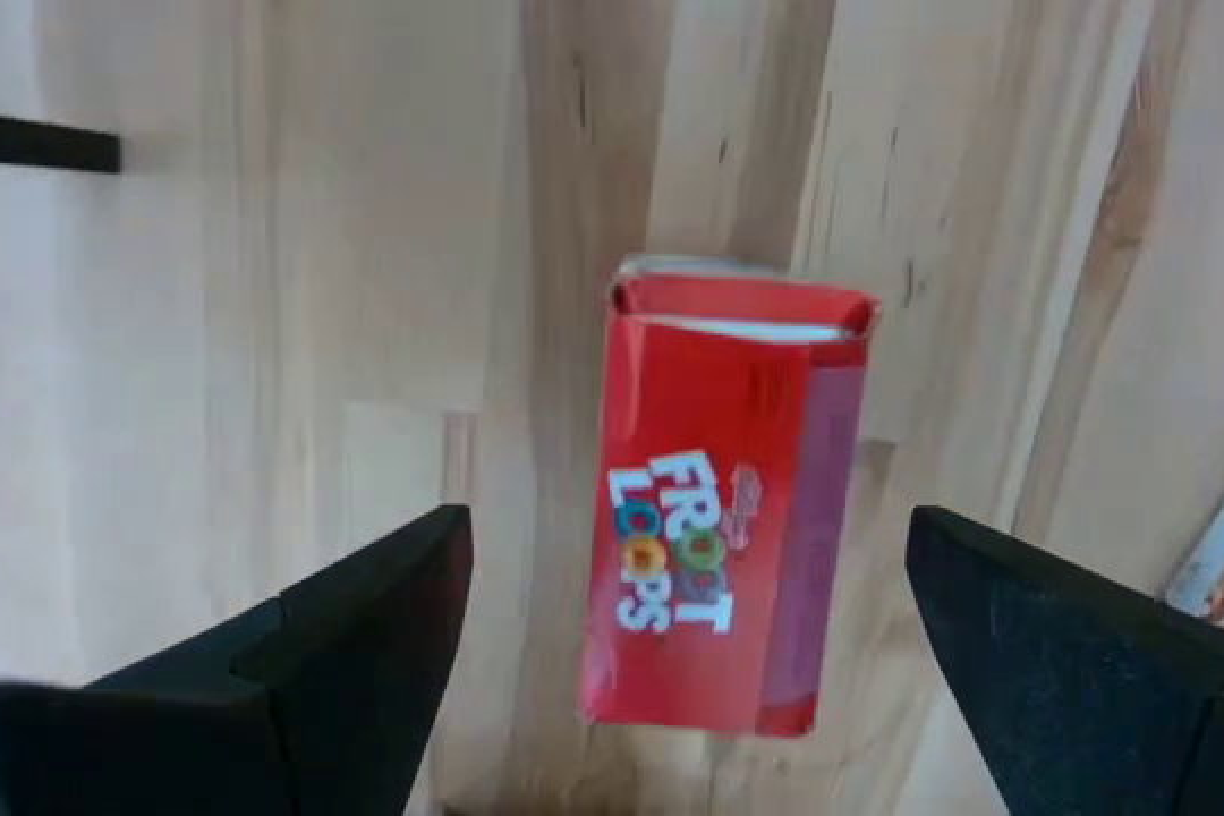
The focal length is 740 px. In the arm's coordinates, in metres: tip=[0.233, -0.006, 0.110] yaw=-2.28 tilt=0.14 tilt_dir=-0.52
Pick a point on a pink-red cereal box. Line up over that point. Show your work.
Pink-red cereal box: at (721, 533)
Where the gripper would land: (700, 542)
Offset right in the picture ~ 0.003 m
Offset up in the picture ~ 0.003 m
Picture right, in the arm's axes = (cos(yaw), sin(yaw)) = (cos(-2.28), sin(-2.28)) = (-0.651, -0.759)
Picture up, in the arm's axes = (-sin(yaw), cos(yaw)) = (0.759, -0.651)
Move = offset right * picture right + offset up * picture up = 0.003 * (-0.651, -0.759) + 0.003 * (0.759, -0.651) = (0.000, -0.004) m
New position = tip + move = (0.233, -0.006) + (0.000, -0.004) = (0.233, -0.010) m
Distance to move = sqrt(0.000**2 + (-0.004)**2) = 0.004 m
Lined up already (within 0.02 m)? 0.004 < 0.02, so yes
